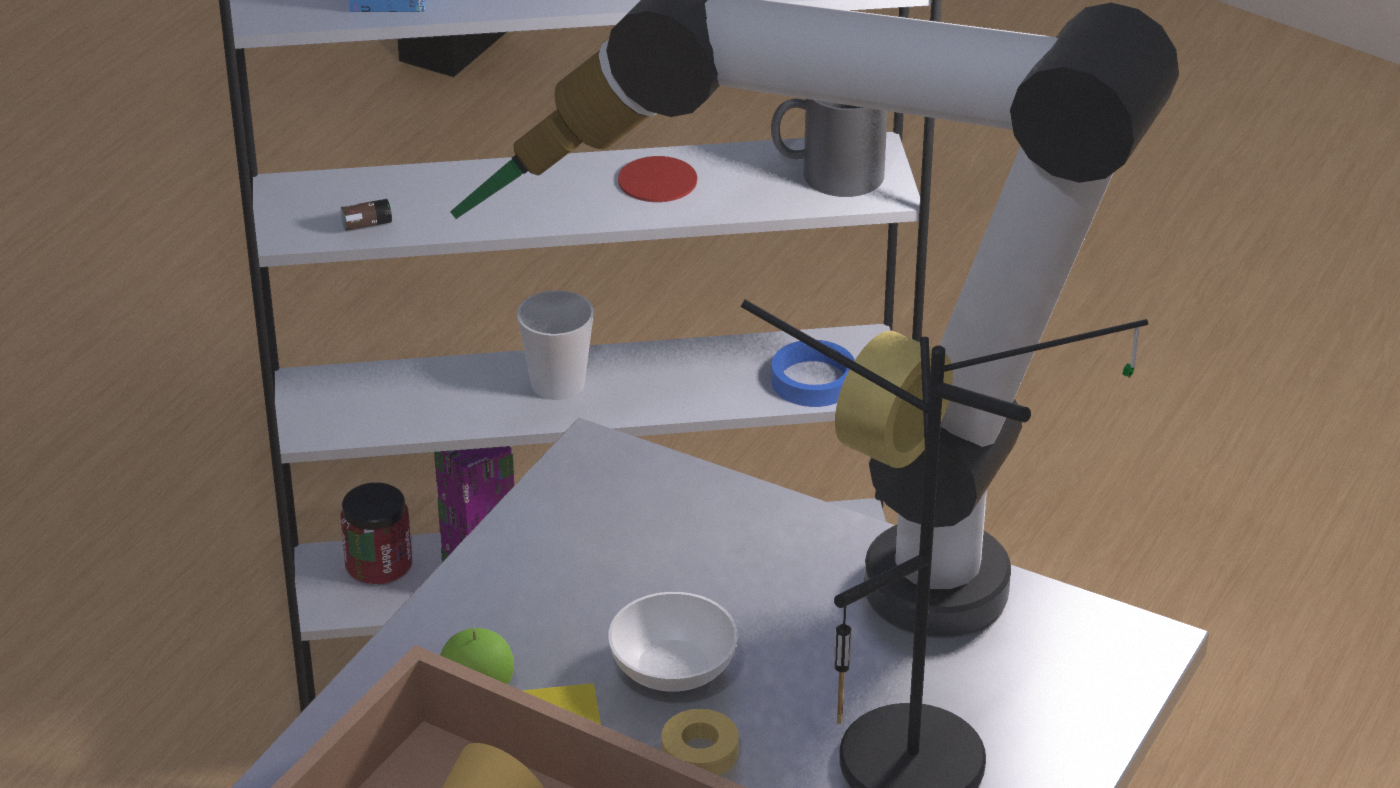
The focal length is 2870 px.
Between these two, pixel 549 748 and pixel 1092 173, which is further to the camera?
pixel 549 748

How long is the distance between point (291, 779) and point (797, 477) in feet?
5.697

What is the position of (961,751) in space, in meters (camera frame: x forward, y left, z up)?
(2.448, -0.223, -0.305)

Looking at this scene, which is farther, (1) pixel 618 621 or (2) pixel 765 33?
(1) pixel 618 621

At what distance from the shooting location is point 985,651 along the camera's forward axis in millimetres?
2568

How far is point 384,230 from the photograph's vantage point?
9.990 ft

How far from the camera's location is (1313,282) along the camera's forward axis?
4.370m

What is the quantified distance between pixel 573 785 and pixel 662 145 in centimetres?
236.6

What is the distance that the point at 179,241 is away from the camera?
4455 mm

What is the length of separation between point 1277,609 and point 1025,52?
1695 millimetres

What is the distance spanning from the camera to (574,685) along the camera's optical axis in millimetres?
2520

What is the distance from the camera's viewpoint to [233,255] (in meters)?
4.425

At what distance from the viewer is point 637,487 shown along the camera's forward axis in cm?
275.2

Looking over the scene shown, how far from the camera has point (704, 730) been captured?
2474 millimetres

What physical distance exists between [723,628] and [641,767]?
226 mm

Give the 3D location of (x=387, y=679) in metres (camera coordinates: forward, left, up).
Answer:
(2.430, 0.265, -0.242)

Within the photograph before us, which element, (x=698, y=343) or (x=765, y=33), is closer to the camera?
(x=765, y=33)
